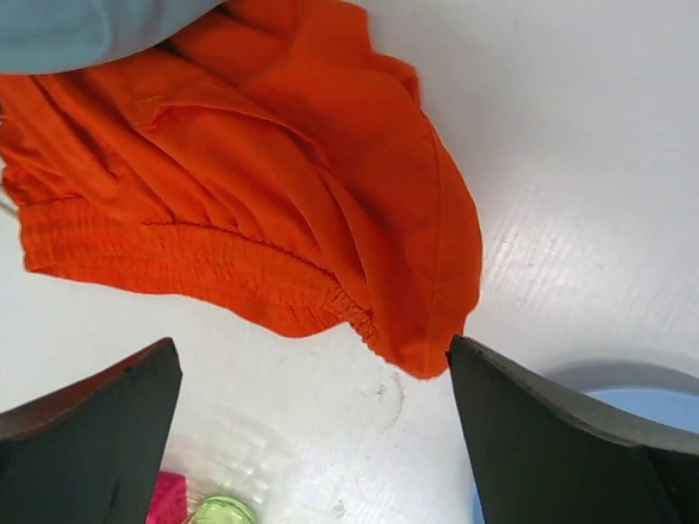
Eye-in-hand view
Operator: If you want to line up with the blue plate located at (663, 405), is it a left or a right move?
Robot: Right.
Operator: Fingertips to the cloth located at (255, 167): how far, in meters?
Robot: 0.152 m.
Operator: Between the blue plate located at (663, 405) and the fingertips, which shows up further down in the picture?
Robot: The blue plate located at (663, 405).
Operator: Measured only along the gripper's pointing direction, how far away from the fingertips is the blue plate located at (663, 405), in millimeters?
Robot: 47 mm.
